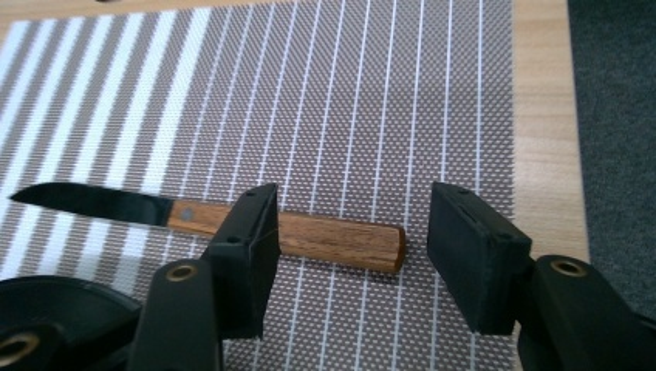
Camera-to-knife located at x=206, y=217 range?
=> 5.5 in
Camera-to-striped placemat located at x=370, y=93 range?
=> 5.9 in
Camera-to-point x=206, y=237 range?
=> 5.7 in
